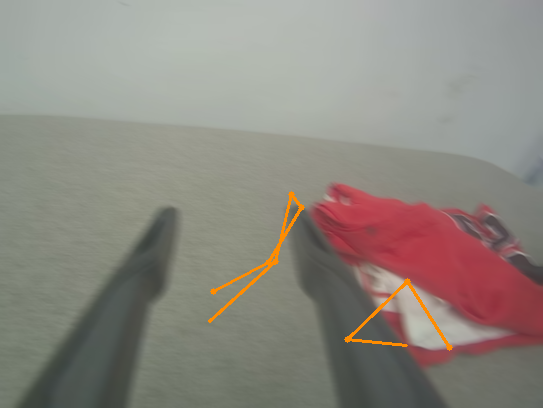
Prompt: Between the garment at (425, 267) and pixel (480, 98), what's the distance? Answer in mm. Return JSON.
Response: {"result_mm": 872}

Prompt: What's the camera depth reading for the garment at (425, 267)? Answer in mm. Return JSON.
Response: {"result_mm": 232}

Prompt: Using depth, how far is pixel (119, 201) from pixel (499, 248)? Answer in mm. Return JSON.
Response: {"result_mm": 378}

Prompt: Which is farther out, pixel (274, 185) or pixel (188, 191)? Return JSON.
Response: {"result": "pixel (274, 185)"}

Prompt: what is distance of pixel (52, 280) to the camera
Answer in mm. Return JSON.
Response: {"result_mm": 182}

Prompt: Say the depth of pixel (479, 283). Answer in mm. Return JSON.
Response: {"result_mm": 228}

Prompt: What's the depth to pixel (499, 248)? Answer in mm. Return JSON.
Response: {"result_mm": 294}

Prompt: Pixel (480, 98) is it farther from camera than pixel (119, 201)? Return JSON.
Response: {"result": true}

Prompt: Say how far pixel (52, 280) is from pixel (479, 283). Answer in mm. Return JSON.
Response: {"result_mm": 318}

